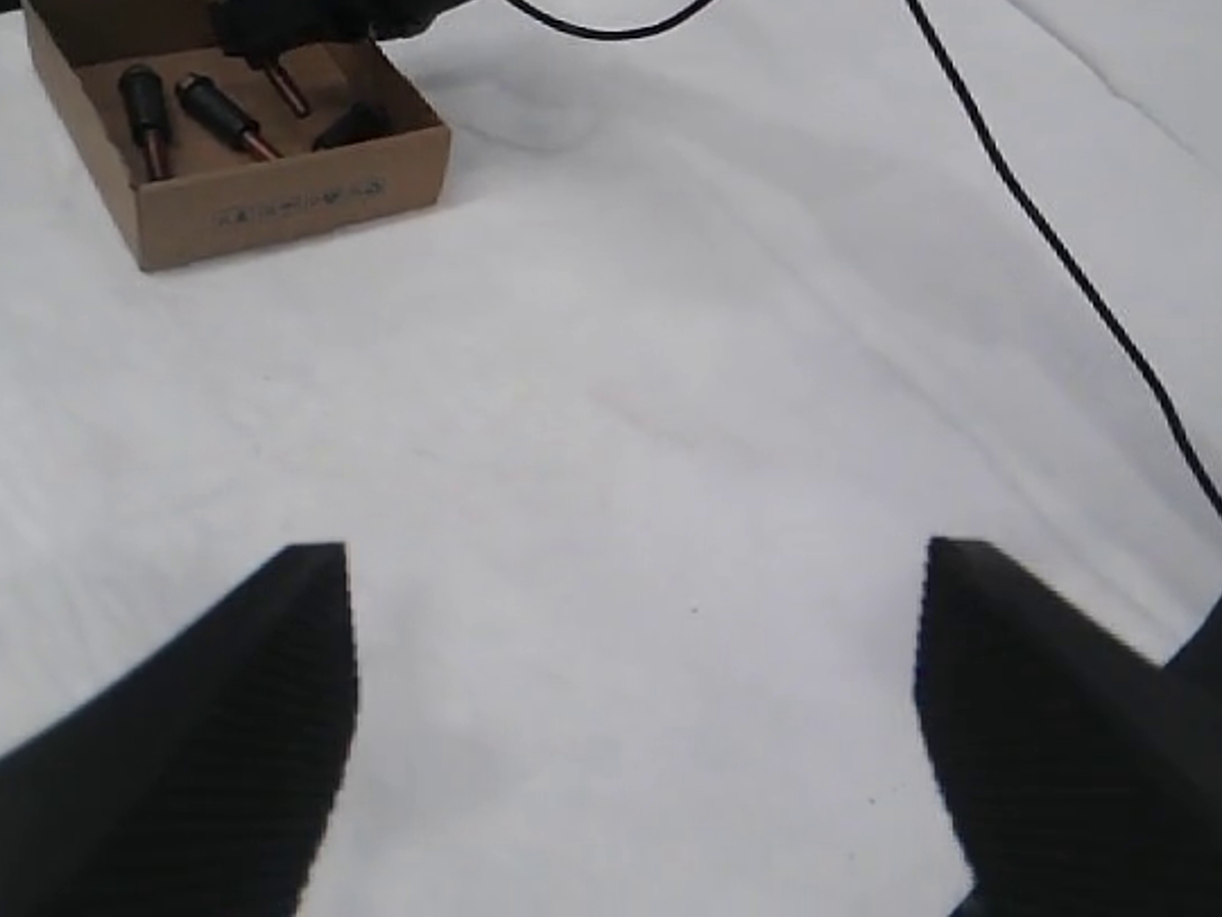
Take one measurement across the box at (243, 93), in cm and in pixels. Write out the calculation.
True span: about 14.9 cm
Endpoints: (70, 132), (388, 61)
Span in the image = sqrt((388 - 70)^2 + (132 - 61)^2) = 326 px
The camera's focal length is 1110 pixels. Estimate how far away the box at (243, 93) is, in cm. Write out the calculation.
Depth = focal length * true span / span in the image = 1110 * 14.9 / 326 = 50.7 cm
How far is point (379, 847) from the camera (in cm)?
37.0
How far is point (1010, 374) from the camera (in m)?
0.596
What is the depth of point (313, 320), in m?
0.493
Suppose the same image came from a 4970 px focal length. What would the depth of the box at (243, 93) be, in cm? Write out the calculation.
Depth = focal length * true span / span in the image = 4970 * 14.9 / 326 = 227.2 cm
